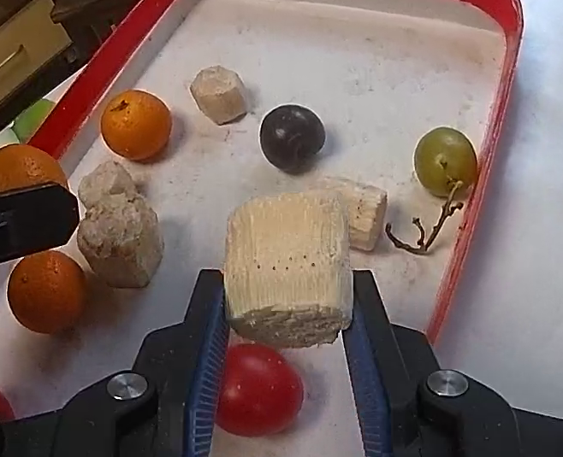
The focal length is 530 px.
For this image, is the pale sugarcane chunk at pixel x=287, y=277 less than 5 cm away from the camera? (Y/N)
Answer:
N
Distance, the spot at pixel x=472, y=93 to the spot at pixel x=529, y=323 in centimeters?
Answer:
Approx. 11.2 cm
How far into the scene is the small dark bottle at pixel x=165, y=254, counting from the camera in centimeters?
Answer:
There isn't a small dark bottle in this view.
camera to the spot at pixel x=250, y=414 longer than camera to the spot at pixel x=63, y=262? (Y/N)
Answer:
N
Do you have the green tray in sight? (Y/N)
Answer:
N
